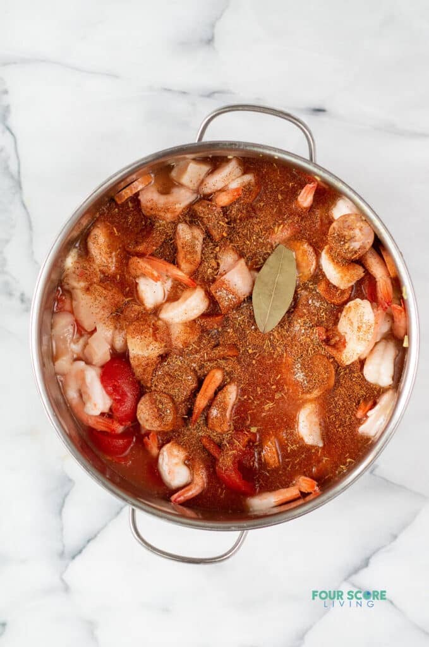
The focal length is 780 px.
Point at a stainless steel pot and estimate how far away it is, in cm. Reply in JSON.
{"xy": [70, 422], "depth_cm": 57.4}
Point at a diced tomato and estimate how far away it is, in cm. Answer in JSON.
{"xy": [121, 388], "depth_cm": 56.7}
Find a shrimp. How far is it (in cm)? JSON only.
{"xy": [88, 397], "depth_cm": 56.7}
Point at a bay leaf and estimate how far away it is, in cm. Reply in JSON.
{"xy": [274, 289], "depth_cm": 56.3}
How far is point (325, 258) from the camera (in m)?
0.56
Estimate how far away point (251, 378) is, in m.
0.57
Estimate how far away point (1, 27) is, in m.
0.61
